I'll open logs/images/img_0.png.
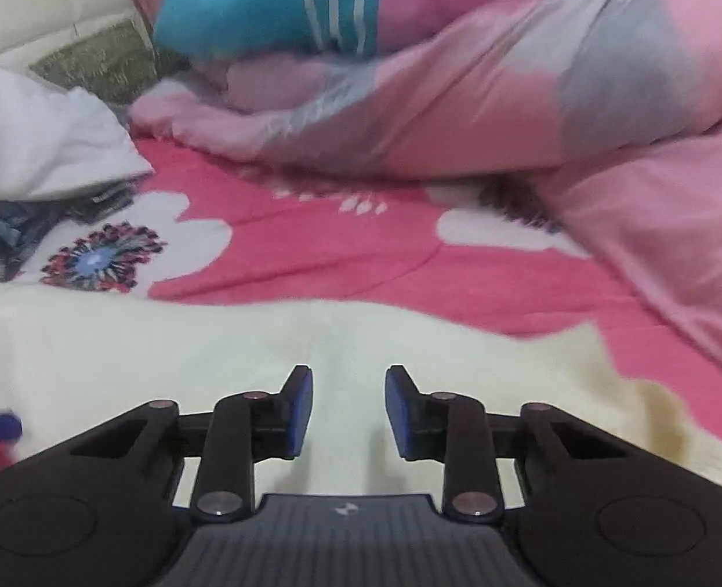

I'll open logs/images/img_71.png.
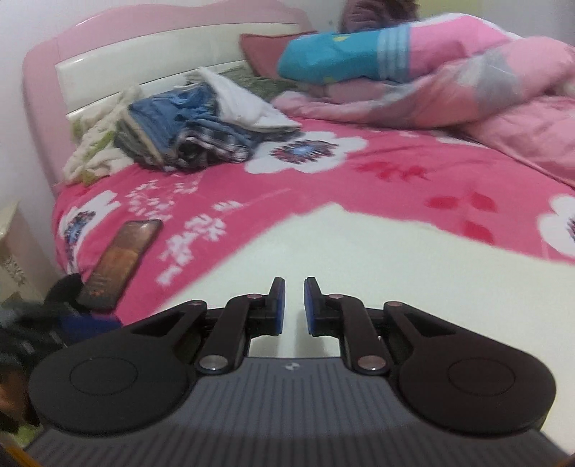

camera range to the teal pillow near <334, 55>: 0.62 metres
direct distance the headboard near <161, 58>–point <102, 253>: 0.84 metres
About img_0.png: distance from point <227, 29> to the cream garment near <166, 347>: 0.35 metres
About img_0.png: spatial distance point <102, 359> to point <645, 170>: 0.41 metres
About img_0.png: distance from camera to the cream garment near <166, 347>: 0.26 metres
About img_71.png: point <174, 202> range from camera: 0.43 metres
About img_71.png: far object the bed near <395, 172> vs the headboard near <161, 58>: The headboard
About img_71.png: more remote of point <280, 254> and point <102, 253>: Point <102, 253>
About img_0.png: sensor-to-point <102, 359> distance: 0.26 metres
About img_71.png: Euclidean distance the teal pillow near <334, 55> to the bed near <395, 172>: 0.42 metres
